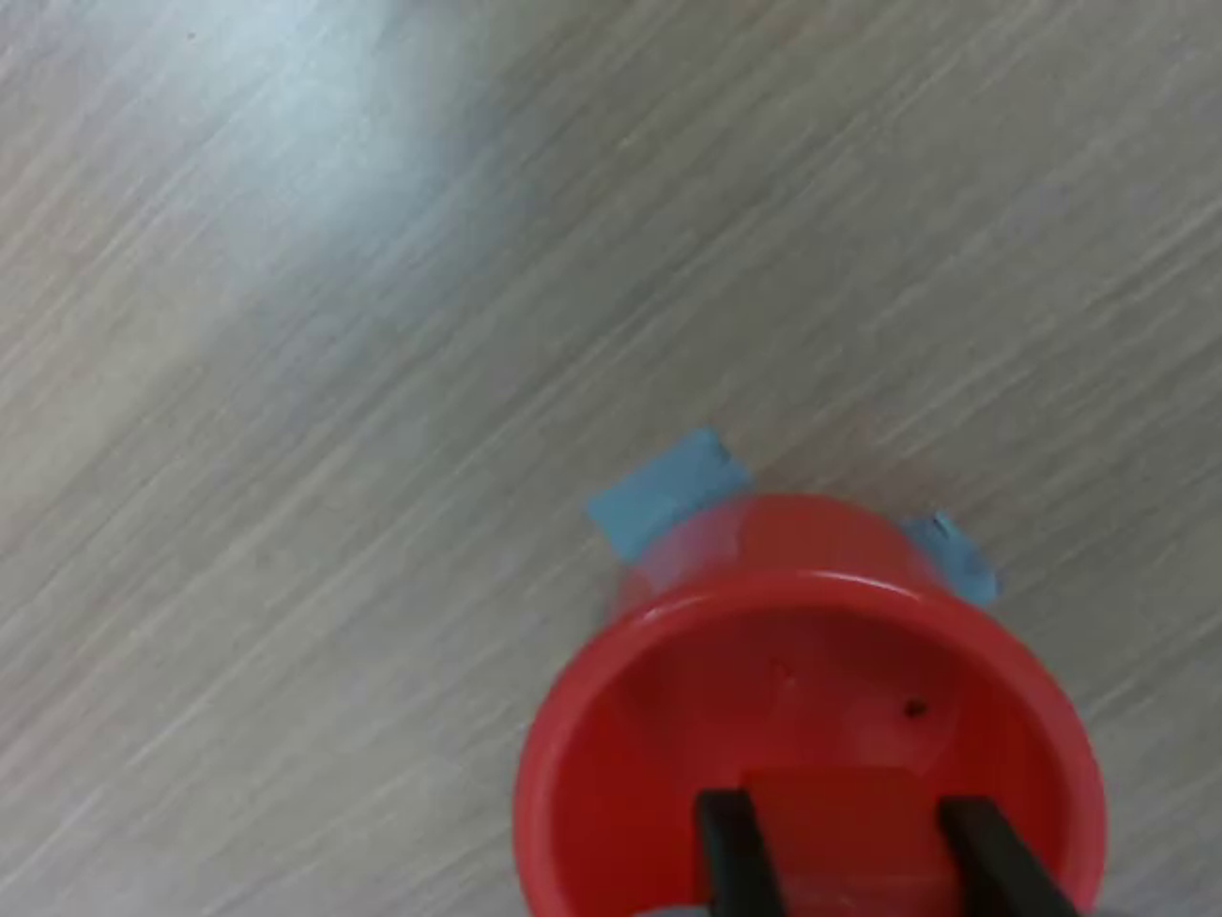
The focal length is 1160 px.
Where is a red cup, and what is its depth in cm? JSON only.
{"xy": [783, 635], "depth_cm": 25.6}
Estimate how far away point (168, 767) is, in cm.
28.6
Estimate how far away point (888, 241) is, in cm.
23.8
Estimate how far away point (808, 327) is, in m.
0.244
